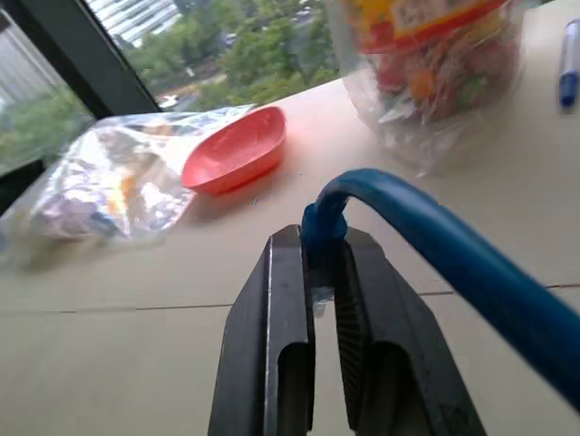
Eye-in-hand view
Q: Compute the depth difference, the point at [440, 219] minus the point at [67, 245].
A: I'd say -21.5 inches.
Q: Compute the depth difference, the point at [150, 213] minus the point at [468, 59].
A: I'd say 7.6 inches.
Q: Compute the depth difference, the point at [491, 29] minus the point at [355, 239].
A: I'd say 7.9 inches.
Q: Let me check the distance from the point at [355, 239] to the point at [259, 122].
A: Estimated: 18.2 inches.
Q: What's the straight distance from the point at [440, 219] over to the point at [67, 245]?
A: Just about 26.4 inches.
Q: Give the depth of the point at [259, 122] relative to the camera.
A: It's 20.4 inches away.
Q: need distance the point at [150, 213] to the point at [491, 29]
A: Estimated: 16.4 inches.
